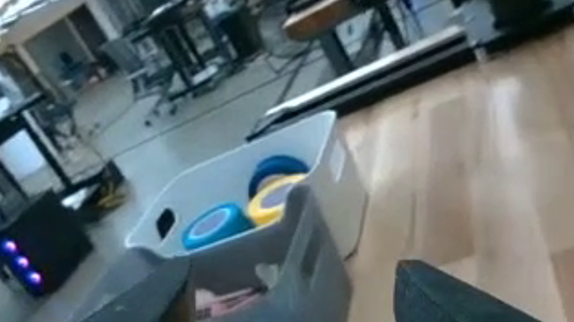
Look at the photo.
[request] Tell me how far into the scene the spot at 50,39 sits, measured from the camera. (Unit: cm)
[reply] about 499.3 cm
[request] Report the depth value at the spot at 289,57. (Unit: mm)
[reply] about 5001 mm
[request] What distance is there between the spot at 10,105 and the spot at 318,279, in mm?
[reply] about 4296 mm
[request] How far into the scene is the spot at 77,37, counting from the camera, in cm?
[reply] about 502.9 cm
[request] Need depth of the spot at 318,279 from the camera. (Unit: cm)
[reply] about 37.9 cm
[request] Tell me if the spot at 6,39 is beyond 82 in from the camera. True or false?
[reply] true
